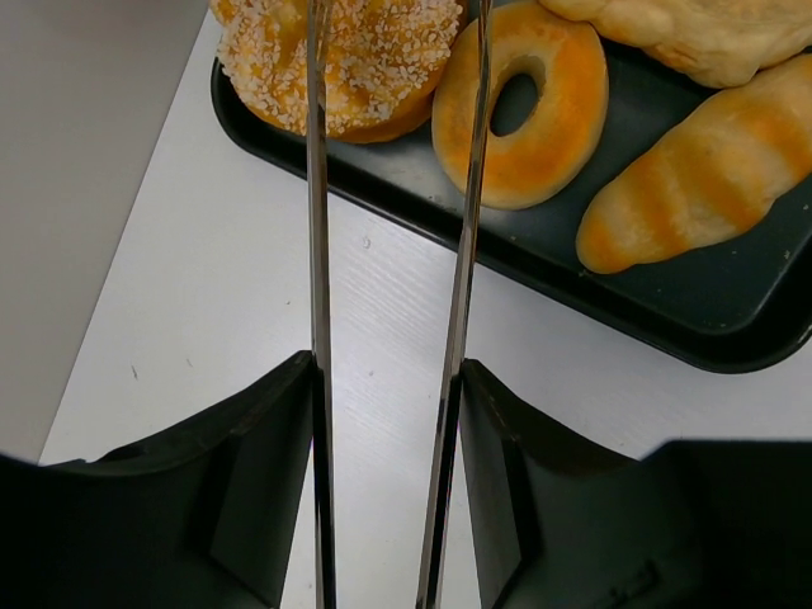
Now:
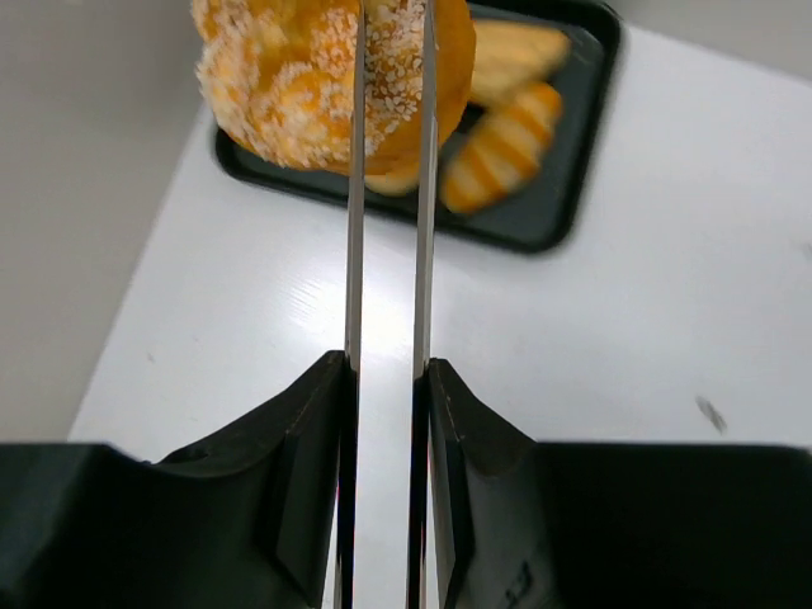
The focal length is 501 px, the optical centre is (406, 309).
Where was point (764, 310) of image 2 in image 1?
out of view
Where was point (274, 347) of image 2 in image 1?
hidden
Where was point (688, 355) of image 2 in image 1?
out of view
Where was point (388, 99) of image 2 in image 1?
moved
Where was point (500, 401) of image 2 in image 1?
hidden
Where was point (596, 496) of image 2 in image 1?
on the gripper
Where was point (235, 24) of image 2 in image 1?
moved
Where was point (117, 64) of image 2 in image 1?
out of view
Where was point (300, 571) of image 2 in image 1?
on the gripper
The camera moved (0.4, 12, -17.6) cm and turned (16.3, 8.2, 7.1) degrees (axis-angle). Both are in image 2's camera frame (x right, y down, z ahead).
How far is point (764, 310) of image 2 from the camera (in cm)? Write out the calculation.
Match in image 1: out of view, so can't triangulate
Depth by eye ≈ 43.1 cm
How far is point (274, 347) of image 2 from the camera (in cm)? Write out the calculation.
Match in image 1: hidden, so can't triangulate
Depth by eye ≈ 46.6 cm
